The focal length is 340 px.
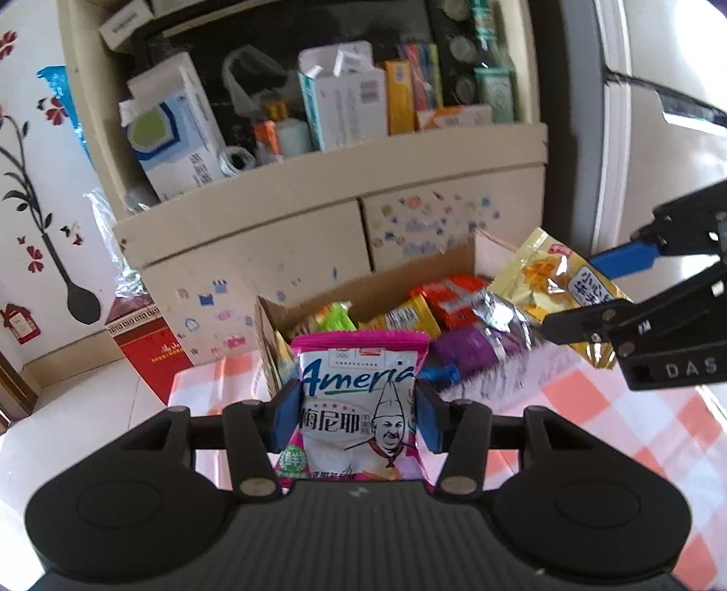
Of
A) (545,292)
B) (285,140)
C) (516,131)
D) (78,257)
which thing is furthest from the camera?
(78,257)

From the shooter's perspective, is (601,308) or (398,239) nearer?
(601,308)

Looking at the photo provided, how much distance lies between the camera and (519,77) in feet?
1.147

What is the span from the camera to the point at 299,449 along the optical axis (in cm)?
12.7

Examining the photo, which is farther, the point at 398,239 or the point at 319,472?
the point at 398,239

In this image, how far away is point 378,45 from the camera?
0.339 metres

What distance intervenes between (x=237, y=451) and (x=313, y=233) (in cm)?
31.3

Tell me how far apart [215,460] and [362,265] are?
0.268 metres

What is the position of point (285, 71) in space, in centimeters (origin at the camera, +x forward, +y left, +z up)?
(34.7, 9.5, 27.6)

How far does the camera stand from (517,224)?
0.434 meters

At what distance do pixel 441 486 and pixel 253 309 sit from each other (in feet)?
1.191

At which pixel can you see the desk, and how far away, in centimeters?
[637,410], 23.1 centimeters

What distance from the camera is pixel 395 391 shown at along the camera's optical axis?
14.2 cm

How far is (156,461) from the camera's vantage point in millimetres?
59

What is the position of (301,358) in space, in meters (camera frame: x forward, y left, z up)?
(0.154, 0.029, -0.029)

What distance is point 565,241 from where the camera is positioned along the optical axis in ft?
1.646

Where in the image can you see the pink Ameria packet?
[357,401]

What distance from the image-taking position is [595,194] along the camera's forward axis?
403 mm

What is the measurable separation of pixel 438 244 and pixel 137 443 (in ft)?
1.288
